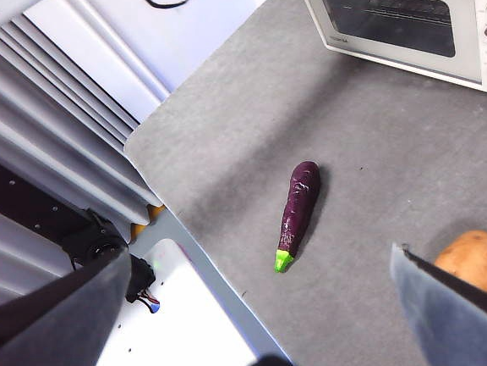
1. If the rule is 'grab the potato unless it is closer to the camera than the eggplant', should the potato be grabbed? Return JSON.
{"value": "no"}
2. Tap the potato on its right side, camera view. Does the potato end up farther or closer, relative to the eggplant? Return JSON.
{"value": "closer"}
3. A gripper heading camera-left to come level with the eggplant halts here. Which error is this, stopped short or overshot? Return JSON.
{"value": "overshot"}
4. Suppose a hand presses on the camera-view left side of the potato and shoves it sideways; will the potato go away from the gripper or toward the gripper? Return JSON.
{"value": "away from the gripper"}
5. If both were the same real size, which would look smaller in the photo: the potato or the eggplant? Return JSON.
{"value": "the eggplant"}
